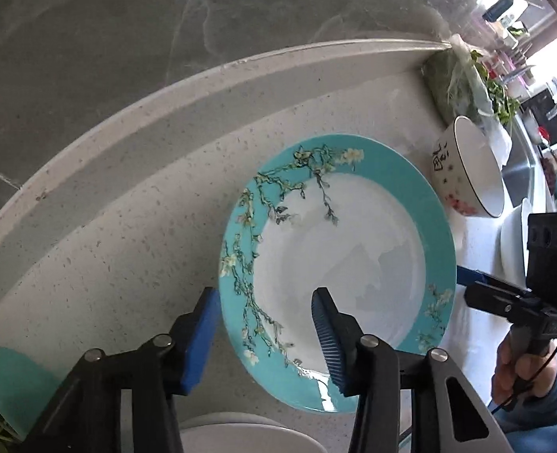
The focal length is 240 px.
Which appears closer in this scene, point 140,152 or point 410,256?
point 140,152

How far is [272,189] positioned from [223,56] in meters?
0.138

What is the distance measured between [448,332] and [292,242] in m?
0.269

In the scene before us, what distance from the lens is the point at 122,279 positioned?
16.0 cm

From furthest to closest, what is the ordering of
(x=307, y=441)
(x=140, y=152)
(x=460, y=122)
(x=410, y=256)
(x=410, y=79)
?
(x=410, y=79), (x=460, y=122), (x=410, y=256), (x=140, y=152), (x=307, y=441)

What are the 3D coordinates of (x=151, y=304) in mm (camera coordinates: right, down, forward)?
(-97, 60, 164)

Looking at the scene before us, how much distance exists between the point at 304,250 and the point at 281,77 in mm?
162

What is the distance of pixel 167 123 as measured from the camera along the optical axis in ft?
0.537

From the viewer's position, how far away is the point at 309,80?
0.223m

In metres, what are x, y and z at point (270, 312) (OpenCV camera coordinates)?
(-0.005, 0.061, 0.165)

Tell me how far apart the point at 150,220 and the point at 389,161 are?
20.4cm

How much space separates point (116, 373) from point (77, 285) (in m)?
0.147

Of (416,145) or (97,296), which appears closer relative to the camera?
(97,296)

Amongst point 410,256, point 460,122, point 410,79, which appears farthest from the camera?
point 410,79

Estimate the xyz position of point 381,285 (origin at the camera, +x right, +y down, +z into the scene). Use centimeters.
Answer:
(9.4, 5.2, 20.3)

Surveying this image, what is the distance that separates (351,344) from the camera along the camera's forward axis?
7.5cm

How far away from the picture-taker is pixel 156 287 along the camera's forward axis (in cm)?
16.8

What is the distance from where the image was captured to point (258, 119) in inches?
8.76

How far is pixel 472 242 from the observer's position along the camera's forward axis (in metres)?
0.300

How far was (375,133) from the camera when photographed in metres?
0.260

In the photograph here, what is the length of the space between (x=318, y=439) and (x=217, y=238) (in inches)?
8.83

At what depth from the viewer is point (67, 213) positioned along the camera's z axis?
0.143 metres

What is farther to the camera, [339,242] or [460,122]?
[460,122]
